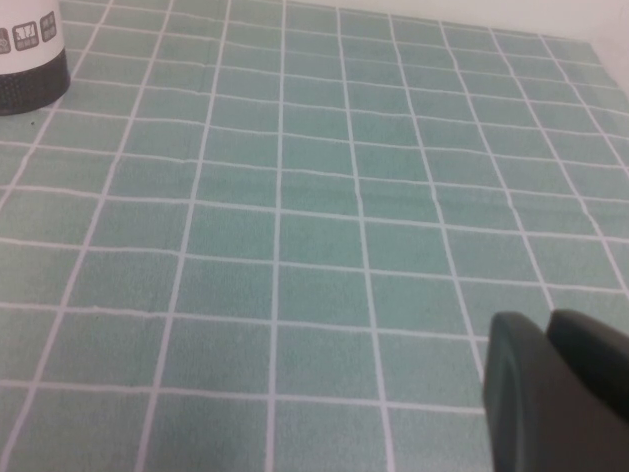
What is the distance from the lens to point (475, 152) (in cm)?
46.9

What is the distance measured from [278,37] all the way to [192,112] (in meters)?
0.164

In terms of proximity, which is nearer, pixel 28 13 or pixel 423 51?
pixel 28 13

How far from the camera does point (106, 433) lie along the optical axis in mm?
249

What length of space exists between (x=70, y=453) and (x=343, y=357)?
13.1 cm

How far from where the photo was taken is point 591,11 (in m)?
0.649

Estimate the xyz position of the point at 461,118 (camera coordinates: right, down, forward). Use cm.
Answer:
(12.2, -9.8, 50.4)

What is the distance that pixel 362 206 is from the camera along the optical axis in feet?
1.306

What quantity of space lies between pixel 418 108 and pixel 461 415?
0.289 m

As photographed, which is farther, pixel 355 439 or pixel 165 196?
pixel 165 196

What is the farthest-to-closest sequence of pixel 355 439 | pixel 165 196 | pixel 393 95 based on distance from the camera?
1. pixel 393 95
2. pixel 165 196
3. pixel 355 439

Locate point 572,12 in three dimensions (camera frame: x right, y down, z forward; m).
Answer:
(0.273, -0.237, 0.649)

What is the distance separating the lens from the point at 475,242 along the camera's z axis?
15.32 inches

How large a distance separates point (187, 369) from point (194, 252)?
0.260 feet

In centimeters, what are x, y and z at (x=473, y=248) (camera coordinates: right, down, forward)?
(10.1, 0.8, 38.4)

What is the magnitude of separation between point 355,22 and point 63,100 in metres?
0.316

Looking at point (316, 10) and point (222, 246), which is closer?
point (222, 246)

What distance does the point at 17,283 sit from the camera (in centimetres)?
29.7

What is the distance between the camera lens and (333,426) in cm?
27.2

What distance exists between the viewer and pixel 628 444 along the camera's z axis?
7.4 centimetres

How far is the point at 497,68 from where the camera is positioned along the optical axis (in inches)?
23.32

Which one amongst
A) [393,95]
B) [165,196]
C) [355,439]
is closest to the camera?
[355,439]

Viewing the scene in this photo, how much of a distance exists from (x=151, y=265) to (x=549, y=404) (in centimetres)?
27.0
